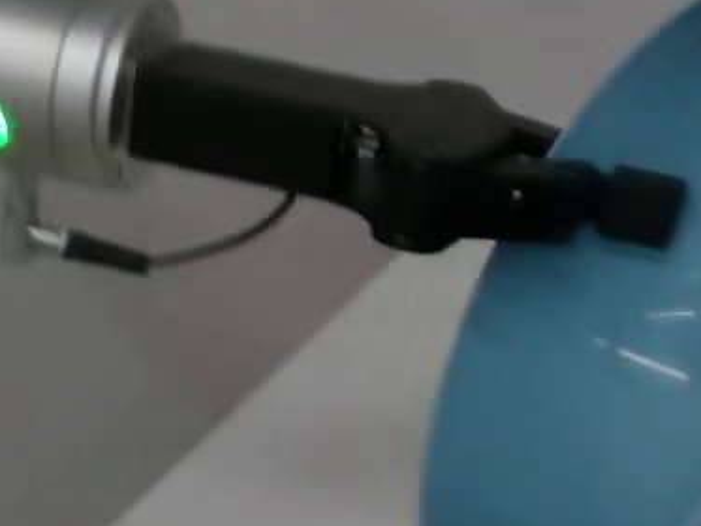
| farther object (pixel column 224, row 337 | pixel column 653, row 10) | pixel column 224, row 337 |
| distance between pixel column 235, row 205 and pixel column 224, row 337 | 12.6cm |
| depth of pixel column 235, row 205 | 96.9cm |
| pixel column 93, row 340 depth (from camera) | 100.6cm |
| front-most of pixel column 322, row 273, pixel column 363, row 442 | pixel column 363, row 442 |
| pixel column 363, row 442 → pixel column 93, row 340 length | 42.5cm |
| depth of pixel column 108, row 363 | 102.0cm |
